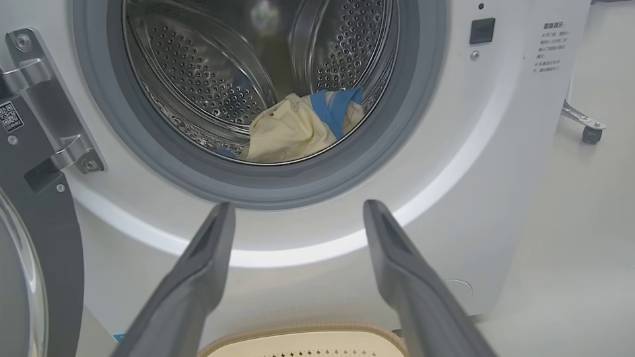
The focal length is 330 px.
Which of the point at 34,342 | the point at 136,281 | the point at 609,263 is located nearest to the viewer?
the point at 34,342

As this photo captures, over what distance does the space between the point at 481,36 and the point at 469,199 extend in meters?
0.192

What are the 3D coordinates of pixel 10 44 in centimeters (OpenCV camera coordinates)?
(-25.3, -11.1, 24.2)

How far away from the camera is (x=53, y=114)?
10.91 inches

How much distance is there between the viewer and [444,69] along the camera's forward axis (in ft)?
1.069

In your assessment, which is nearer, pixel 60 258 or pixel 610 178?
pixel 60 258

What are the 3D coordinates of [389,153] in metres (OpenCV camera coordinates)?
(0.081, -0.028, 0.382)

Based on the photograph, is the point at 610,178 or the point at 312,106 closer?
the point at 312,106

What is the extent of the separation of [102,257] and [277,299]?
0.220 m

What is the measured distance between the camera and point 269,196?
1.288ft

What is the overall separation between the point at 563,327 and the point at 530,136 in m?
0.438

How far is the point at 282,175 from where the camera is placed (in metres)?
0.389

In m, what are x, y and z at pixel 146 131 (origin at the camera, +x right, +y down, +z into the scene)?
(-0.173, -0.048, 0.319)

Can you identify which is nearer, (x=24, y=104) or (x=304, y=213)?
(x=24, y=104)

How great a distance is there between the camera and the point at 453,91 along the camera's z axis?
34.0 cm

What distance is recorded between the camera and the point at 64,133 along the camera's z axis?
287 mm

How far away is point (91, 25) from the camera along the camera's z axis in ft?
0.868

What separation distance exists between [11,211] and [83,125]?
10.0 cm

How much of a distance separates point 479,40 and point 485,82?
0.042m

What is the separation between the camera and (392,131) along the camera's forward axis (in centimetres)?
36.4

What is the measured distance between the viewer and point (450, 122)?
14.03 inches

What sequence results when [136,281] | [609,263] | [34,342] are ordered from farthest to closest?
[609,263], [136,281], [34,342]

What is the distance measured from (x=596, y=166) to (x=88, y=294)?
1327mm
